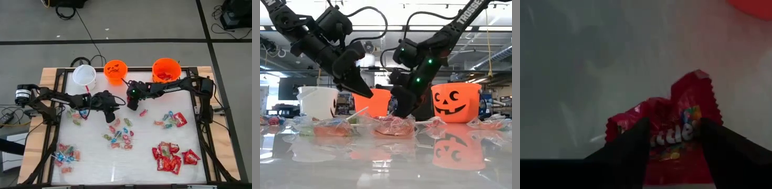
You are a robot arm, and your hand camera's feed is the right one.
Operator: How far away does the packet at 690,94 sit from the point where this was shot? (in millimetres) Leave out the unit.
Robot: 106
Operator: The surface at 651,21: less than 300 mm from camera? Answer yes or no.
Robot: yes
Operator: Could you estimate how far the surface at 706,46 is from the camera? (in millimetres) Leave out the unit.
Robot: 132
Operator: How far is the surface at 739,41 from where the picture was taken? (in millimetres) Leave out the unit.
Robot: 133
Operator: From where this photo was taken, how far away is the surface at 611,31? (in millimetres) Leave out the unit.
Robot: 135
